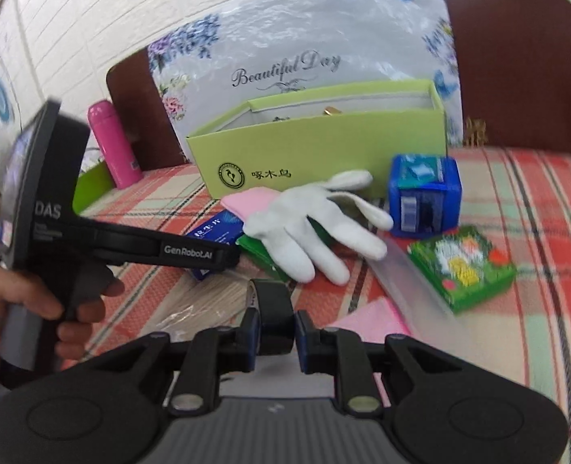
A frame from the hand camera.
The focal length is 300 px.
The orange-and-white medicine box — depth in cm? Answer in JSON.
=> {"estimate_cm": null}
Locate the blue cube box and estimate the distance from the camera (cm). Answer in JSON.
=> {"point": [424, 195], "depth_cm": 20.0}
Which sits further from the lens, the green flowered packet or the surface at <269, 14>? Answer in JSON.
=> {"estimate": "surface at <269, 14>"}
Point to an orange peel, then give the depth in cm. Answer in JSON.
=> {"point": null, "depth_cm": null}
